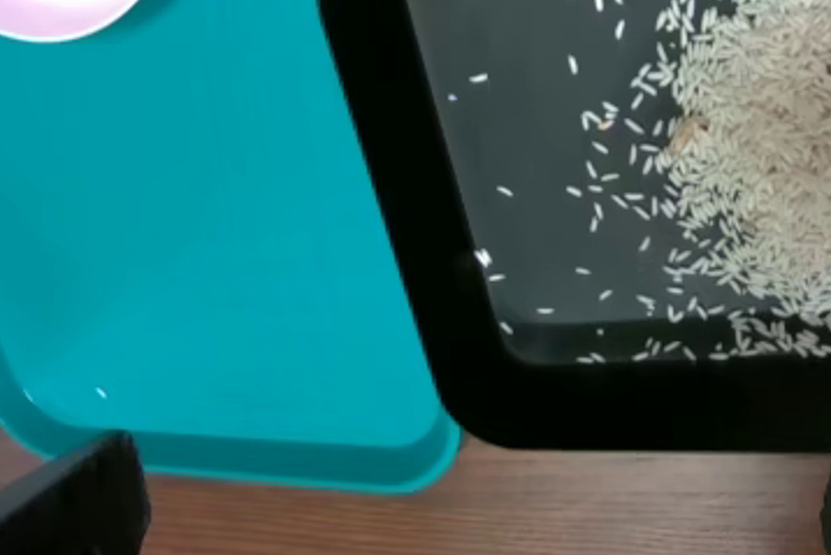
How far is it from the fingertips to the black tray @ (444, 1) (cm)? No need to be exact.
20 centimetres
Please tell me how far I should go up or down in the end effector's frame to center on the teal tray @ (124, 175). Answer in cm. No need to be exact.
Down: 6 centimetres
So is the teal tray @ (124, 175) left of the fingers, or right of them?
Left
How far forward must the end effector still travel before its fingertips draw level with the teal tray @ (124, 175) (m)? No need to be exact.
0.25 metres
